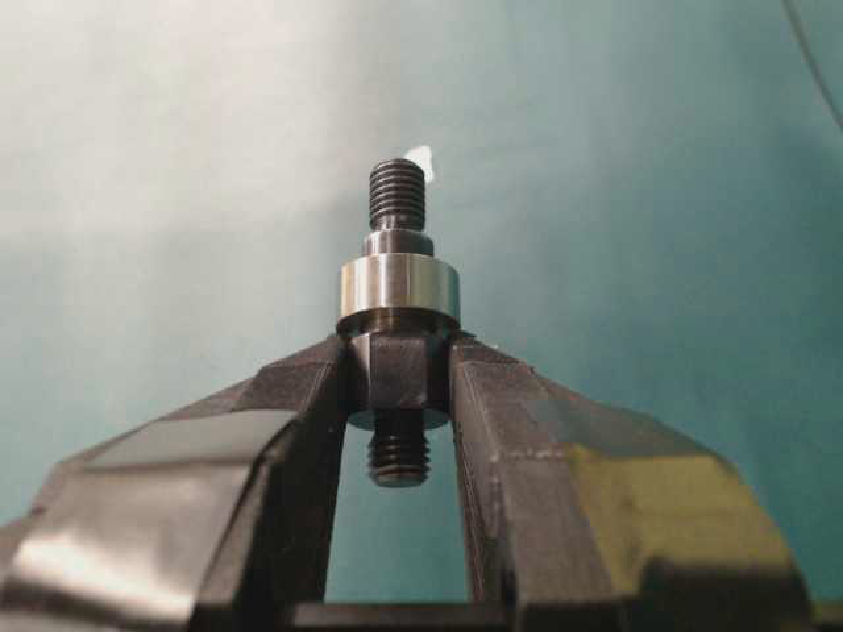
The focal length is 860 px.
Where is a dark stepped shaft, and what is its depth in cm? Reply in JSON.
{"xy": [398, 196], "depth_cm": 15.9}
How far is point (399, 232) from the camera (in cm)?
15.6
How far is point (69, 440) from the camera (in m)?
0.225
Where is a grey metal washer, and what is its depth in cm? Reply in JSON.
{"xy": [398, 294], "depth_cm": 14.9}
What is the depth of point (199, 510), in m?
0.067
